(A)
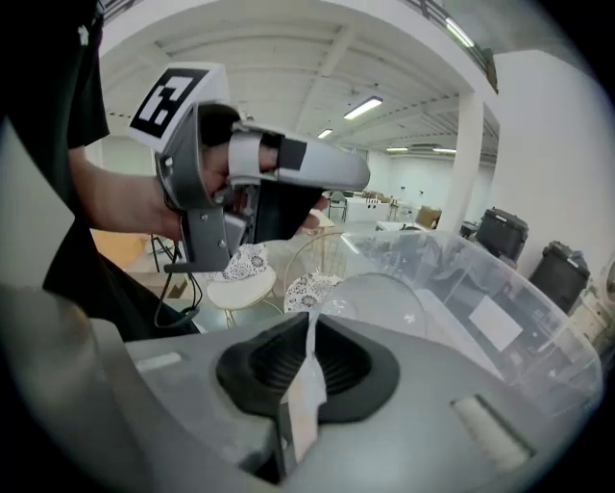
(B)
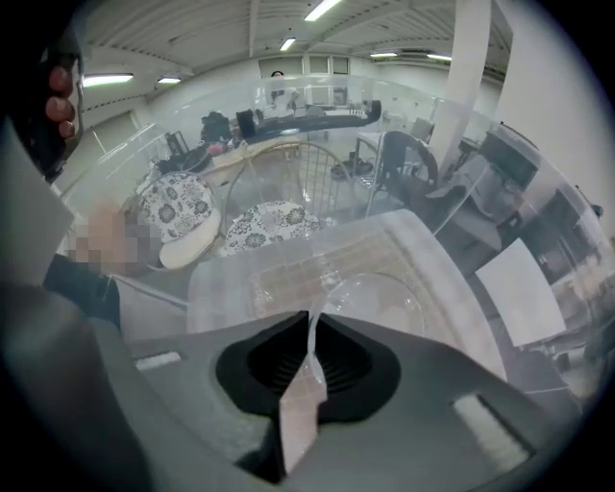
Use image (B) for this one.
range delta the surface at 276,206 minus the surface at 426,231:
0.3 meters
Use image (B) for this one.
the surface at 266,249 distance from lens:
0.3 meters
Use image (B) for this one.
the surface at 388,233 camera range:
0.3 meters
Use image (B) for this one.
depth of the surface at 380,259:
0.3 meters
